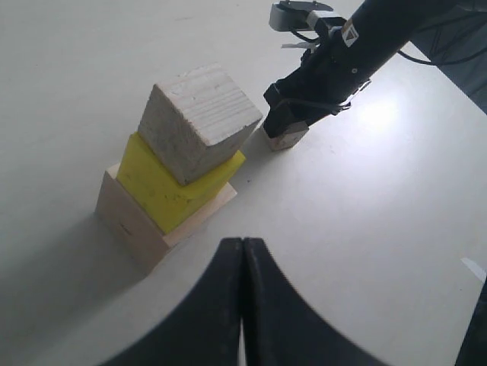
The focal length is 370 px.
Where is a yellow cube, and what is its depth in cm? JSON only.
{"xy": [169, 187], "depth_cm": 24.7}
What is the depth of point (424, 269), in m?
0.484
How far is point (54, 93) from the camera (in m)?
0.396
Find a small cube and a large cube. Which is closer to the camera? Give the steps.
Small cube: at (199, 119), depth ≈ 21.2 cm
Large cube: at (131, 221), depth ≈ 30.6 cm
Depths: 21.2 < 30.6
Answer: small cube
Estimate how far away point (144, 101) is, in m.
0.438
